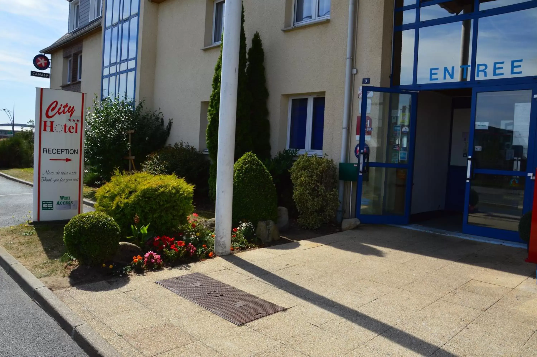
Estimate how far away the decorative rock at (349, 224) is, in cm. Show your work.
Opposite edges: (341, 225), (360, 223)
Real span ≈ 36.4 cm
Span in the image = √((360 - 341)² + (225 - 223)²) = 19 px
Focal length ≈ 440 px
Distance from the camera = focal length × real span / span in the image = 440 × 36.4 / 19 = 842.9 cm
